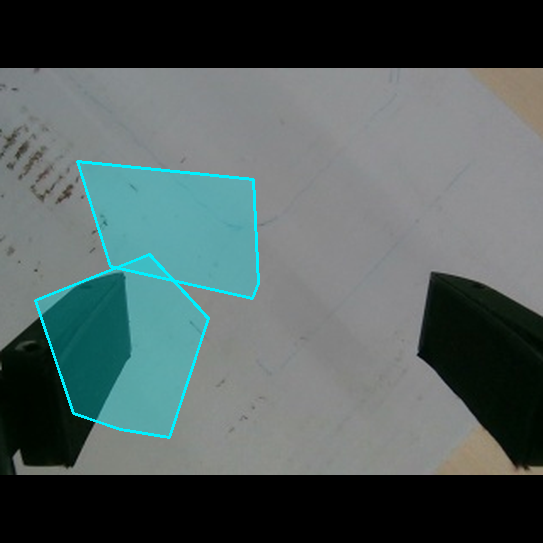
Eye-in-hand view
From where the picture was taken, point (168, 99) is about 26 cm away.
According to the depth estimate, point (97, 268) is 24 cm from the camera.
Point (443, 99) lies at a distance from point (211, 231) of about 19 cm.
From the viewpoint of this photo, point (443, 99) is 27 cm away.
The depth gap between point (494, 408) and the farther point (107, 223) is 17 cm.
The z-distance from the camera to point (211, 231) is 25 cm.
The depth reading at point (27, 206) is 24 cm.
